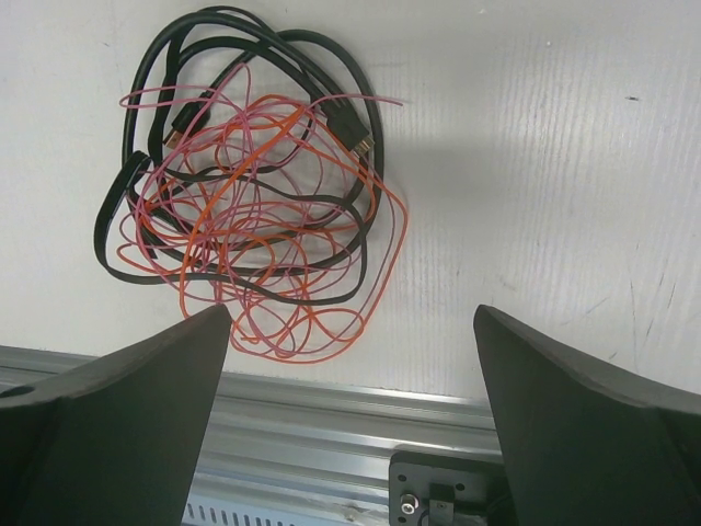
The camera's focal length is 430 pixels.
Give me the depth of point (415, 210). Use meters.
0.246 m
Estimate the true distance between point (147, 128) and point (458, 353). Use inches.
9.5 in
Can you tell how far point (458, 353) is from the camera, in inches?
10.6 in
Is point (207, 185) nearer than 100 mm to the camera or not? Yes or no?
no
